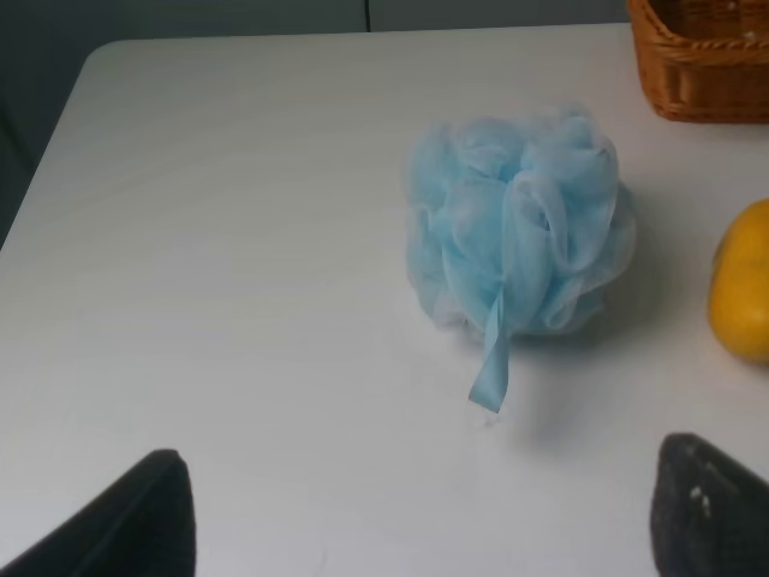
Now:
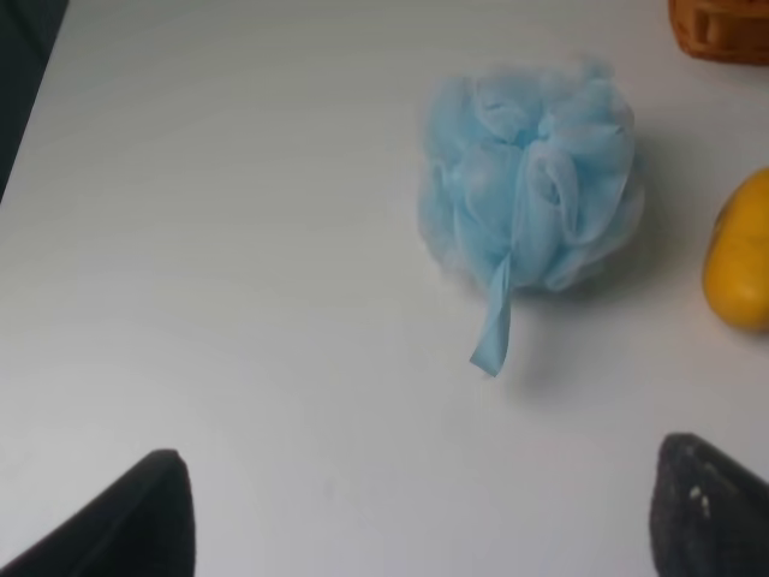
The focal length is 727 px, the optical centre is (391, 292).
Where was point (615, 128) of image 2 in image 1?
[597, 150]
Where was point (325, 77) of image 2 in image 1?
[311, 157]
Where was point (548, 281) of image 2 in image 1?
[546, 318]
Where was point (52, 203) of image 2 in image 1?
[34, 283]
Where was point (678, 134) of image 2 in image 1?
[663, 188]
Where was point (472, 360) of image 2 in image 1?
[471, 396]
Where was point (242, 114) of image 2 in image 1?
[229, 193]
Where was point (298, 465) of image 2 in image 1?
[287, 535]
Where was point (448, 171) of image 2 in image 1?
[434, 213]
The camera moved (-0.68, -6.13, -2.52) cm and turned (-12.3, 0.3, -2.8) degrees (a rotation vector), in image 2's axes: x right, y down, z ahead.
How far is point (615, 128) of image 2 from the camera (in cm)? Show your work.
In image 1: (597, 150)
Lens distortion: small
Without the rotation = (597, 150) rotated by (12.3, -0.3, 2.8) degrees = (618, -10)
Parallax in y = -10 − 128 = -138 px
Pixels from centre = -10 − 292 = -302 px
Depth = (focal length × move down − pixels from centre × move ahead) ÷ parallax = (727 × (-6.13) − (-302) × (-2.52)) ÷ (-138) = (-4456.51 − 761.04) ÷ (-138) = -5217.55 ÷ (-138) = 37.8 cm
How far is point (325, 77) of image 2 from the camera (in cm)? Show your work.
In image 1: (311, 157)
Lens distortion: small
Without the rotation = (311, 157) rotated by (12.3, -0.3, 2.8) degrees = (313, -18)
Parallax in y = -18 − 77 = -95 px
Pixels from centre = -18 − 292 = -310 px
Depth = (focal length × move down − pixels from centre × move ahead) ÷ parallax = (727 × (-6.13) − (-310) × (-2.52)) ÷ (-95) = (-4456.51 − 781.2) ÷ (-95) = -5237.71 ÷ (-95) = 55.1 cm
